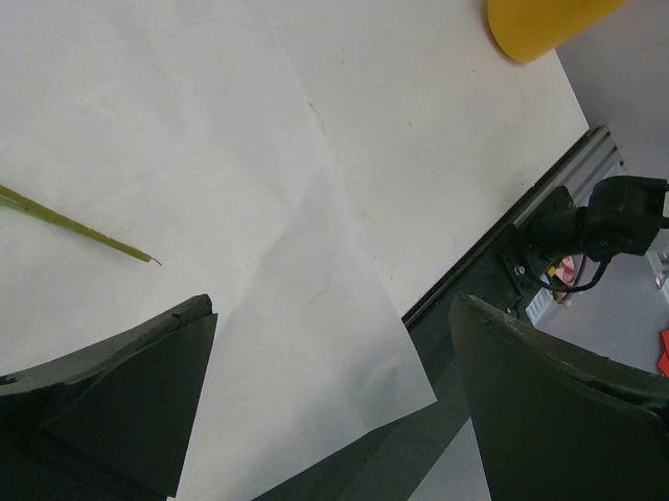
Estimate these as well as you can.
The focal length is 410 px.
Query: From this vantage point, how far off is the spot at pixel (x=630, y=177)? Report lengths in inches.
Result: Maybe 17.9 inches.
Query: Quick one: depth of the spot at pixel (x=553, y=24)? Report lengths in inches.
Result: Approximately 20.6 inches.
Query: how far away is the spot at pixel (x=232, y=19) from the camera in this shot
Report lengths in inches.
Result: Close to 14.7 inches.
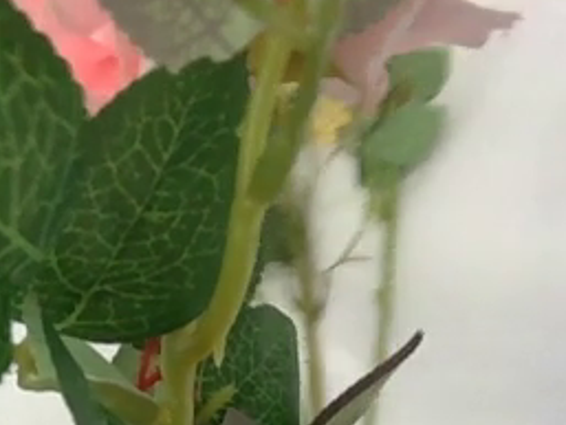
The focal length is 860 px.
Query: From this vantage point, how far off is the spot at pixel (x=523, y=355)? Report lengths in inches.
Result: Maybe 16.5 inches.
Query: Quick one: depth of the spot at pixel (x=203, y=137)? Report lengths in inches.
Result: Approximately 3.8 inches.
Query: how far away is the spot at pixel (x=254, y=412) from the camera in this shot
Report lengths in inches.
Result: Close to 5.7 inches.
